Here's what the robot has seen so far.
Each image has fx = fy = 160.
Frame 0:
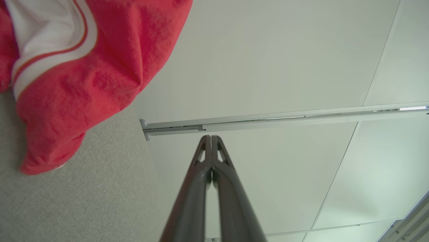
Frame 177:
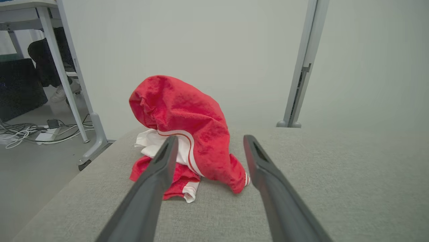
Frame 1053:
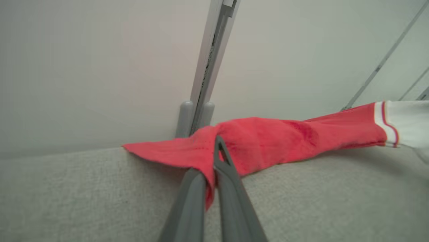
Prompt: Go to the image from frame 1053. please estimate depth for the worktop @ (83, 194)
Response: The image puts the worktop @ (83, 194) at a depth of 3.7 inches.

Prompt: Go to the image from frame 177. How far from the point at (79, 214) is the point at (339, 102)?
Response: Measured point to point, the point at (339, 102) and the point at (79, 214) are 37.0 inches apart.

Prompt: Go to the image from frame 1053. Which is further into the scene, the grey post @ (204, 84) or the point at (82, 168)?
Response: Measured from the camera, the farther of the grey post @ (204, 84) and the point at (82, 168) is the grey post @ (204, 84).

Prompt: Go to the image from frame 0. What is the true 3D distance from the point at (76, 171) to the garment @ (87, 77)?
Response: Between the point at (76, 171) and the garment @ (87, 77), the distance is 4.6 inches.

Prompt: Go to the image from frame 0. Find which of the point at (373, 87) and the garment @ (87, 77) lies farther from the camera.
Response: Measured from the camera, the farther of the point at (373, 87) and the garment @ (87, 77) is the point at (373, 87).

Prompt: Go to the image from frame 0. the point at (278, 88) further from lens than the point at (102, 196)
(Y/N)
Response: Y

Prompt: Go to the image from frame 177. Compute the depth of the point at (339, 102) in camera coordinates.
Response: Seen from the camera, the point at (339, 102) lies at a depth of 28.7 inches.

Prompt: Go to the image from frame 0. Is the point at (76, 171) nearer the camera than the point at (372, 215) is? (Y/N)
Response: Y

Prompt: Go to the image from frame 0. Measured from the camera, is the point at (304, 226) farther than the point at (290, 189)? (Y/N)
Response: Y

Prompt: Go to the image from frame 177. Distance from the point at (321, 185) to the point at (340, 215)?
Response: Between the point at (340, 215) and the point at (321, 185), the distance is 2.0 inches.

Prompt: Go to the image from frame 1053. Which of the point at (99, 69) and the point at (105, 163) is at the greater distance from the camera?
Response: Checking the point at (99, 69) against the point at (105, 163), the farther from the camera turns out to be the point at (99, 69).

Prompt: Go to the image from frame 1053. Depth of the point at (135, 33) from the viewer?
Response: The depth of the point at (135, 33) is 12.8 inches.

